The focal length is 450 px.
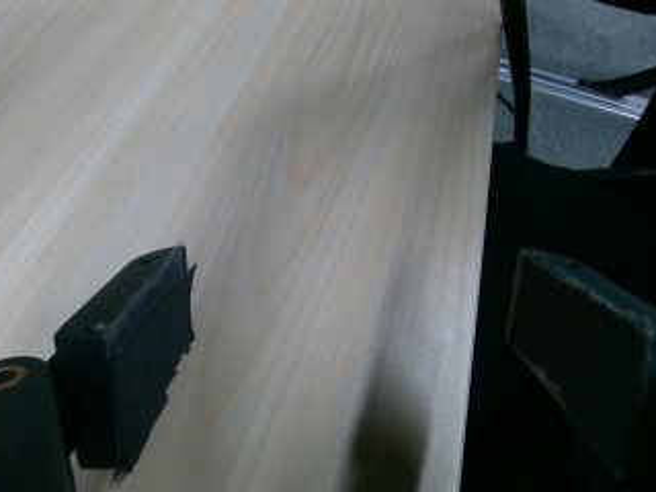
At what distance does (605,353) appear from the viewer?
2.84 inches

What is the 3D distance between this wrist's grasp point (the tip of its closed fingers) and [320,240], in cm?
4.0

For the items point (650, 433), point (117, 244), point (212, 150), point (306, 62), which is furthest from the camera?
point (306, 62)

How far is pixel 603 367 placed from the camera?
0.237 ft

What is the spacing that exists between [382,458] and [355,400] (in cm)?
1.6

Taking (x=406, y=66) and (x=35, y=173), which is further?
(x=406, y=66)

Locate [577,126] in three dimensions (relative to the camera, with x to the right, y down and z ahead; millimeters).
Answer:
(611, -295, 1110)

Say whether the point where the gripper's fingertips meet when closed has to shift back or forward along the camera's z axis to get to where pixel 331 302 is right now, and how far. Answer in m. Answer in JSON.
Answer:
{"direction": "forward", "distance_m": 0.027}

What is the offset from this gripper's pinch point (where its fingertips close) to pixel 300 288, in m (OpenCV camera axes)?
(-0.014, 0.006, 0.028)

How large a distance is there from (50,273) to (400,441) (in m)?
0.115

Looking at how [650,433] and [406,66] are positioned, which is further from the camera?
[406,66]

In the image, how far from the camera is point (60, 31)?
0.608ft

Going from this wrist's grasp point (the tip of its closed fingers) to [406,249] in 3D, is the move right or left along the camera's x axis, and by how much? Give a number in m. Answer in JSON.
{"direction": "right", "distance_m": 0.022}

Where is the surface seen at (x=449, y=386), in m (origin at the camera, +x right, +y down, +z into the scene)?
(0.036, 0.042, 0.133)

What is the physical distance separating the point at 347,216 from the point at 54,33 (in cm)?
15.0

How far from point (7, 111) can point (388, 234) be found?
14.8 centimetres

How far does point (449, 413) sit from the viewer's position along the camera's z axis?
0.129 metres

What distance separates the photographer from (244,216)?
152 mm

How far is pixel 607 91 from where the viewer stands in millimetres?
1168

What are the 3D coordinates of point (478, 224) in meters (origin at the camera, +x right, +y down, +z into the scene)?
(0.055, -0.008, 0.165)

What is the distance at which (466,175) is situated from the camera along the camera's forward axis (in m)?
0.175

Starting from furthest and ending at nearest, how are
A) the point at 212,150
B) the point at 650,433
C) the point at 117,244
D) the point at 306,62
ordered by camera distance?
the point at 306,62
the point at 212,150
the point at 117,244
the point at 650,433

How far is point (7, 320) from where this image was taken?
124mm

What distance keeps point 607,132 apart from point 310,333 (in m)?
1.239

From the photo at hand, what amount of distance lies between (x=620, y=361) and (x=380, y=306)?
7.9cm

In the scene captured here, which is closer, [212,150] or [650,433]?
[650,433]

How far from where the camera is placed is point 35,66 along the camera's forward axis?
174mm
